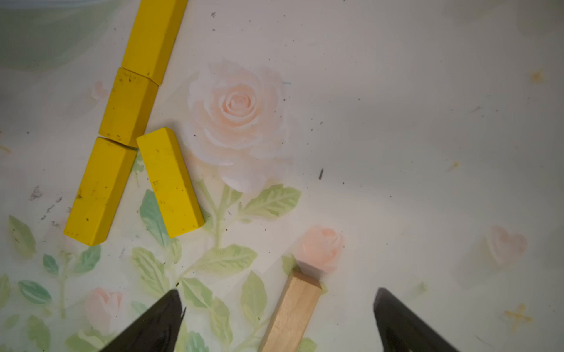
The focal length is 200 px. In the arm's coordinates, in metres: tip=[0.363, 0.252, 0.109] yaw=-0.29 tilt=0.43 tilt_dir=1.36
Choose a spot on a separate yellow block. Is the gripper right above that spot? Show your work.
Separate yellow block: at (112, 158)
Spot straight below the gripper: (281, 235)
Offset right in the picture ≈ -0.153 m
Offset up in the picture ≈ 0.069 m
Picture right, in the arm's axes = (cos(yaw), sin(yaw)) = (cos(-0.29), sin(-0.29)) = (0.958, -0.286)
Picture up, in the arm's axes = (-sin(yaw), cos(yaw)) = (0.286, 0.958)
Move = offset right · picture right + offset up · picture up = -0.153 · (0.958, -0.286) + 0.069 · (0.286, 0.958) = (-0.127, 0.110) m
New position = tip + move = (0.363, 0.252) + (-0.127, 0.110) = (0.236, 0.362) m
Length of the move = √((-0.127)² + 0.110²) = 0.168 m
Lined up (within 0.02 m)? 0.168 ≥ 0.02, so no
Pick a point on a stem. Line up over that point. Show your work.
Stem: at (261, 325)
Spot straight below the gripper: (281, 235)
Offset right in the picture ≈ -0.020 m
Offset up in the picture ≈ -0.086 m
Picture right, in the arm's axes = (cos(yaw), sin(yaw)) = (cos(-0.29), sin(-0.29)) = (0.958, -0.286)
Picture up, in the arm's axes = (-sin(yaw), cos(yaw)) = (0.286, 0.958)
Move = offset right · picture right + offset up · picture up = -0.020 · (0.958, -0.286) + (-0.086) · (0.286, 0.958) = (-0.044, -0.077) m
New position = tip + move = (0.363, 0.252) + (-0.044, -0.077) = (0.319, 0.175) m
Length of the move = √((-0.044)² + (-0.077)²) = 0.089 m
Lined up already (within 0.02 m)? 0.089 ≥ 0.02, so no
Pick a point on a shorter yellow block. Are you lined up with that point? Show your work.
Shorter yellow block: at (134, 91)
Spot straight below the gripper: (281, 235)
Offset right in the picture ≈ -0.135 m
Offset up in the picture ≈ 0.126 m
Picture right, in the arm's axes = (cos(yaw), sin(yaw)) = (cos(-0.29), sin(-0.29)) = (0.958, -0.286)
Picture up, in the arm's axes = (-sin(yaw), cos(yaw)) = (0.286, 0.958)
Move = offset right · picture right + offset up · picture up = -0.135 · (0.958, -0.286) + 0.126 · (0.286, 0.958) = (-0.093, 0.159) m
New position = tip + move = (0.363, 0.252) + (-0.093, 0.159) = (0.270, 0.411) m
Length of the move = √((-0.093)² + 0.159²) = 0.184 m
Lined up (within 0.02 m)? 0.184 ≥ 0.02, so no
